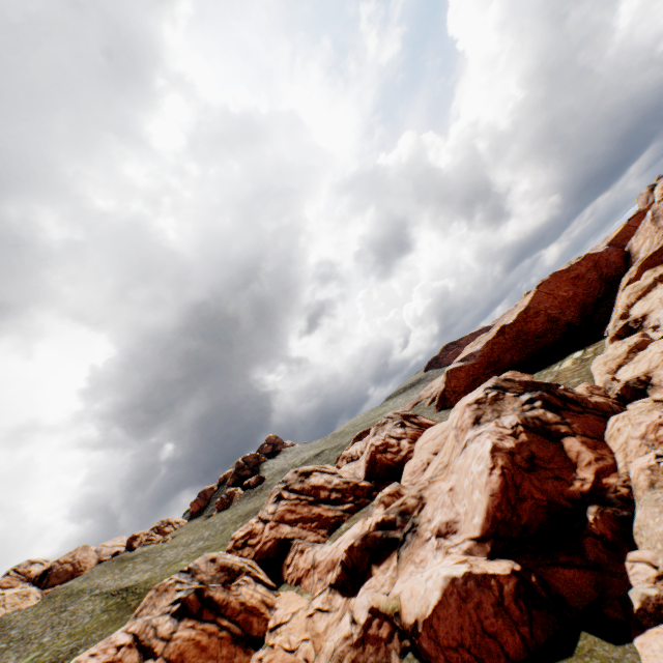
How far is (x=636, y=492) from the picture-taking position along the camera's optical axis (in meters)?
13.9

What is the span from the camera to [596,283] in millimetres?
55031

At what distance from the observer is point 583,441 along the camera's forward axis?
17.2 m

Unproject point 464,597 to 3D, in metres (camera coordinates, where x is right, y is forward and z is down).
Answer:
(5.48, 13.66, 10.95)

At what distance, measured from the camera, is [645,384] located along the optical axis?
22516mm

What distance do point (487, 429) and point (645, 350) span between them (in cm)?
1597

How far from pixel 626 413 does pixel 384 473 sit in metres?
26.6

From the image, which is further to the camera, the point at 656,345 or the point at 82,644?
the point at 82,644

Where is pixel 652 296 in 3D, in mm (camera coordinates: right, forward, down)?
(31857, 32938, -3448)

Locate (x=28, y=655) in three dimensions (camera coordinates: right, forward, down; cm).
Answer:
(-3591, 3928, 3836)

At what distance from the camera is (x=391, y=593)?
59.3 feet

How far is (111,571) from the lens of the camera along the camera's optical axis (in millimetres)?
58500

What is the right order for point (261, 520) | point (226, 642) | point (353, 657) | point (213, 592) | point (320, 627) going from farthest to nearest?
point (261, 520), point (213, 592), point (226, 642), point (320, 627), point (353, 657)

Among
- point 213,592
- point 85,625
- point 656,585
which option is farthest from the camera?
point 85,625

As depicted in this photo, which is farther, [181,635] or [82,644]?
[82,644]

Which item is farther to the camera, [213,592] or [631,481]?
[213,592]

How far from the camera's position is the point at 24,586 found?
203ft

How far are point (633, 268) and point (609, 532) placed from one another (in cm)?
3859

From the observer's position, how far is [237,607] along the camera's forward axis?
2331 centimetres

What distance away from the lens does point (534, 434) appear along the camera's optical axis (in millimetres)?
18484

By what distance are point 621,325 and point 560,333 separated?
2092 centimetres

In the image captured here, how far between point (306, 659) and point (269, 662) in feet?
6.41

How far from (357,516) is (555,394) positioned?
2234 centimetres
